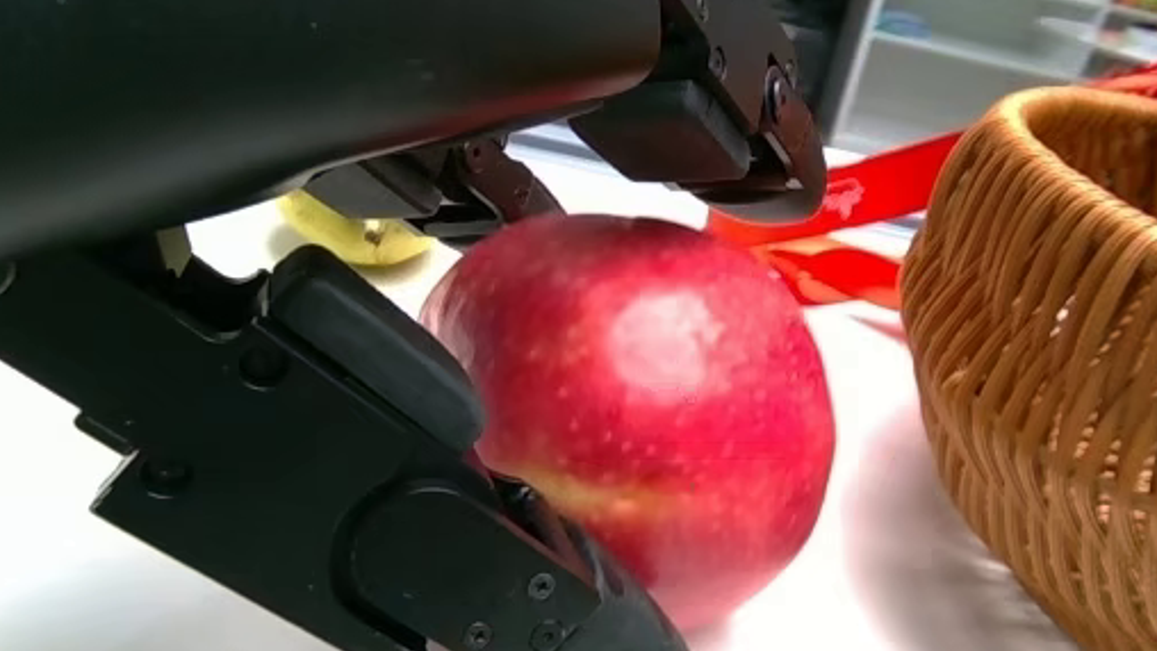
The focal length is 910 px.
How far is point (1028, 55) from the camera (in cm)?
361.2
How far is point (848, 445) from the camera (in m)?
0.24
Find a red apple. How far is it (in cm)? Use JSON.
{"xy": [663, 383], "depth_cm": 12.4}
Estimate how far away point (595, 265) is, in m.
0.13
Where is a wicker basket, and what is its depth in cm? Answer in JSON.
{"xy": [1142, 360], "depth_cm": 13.5}
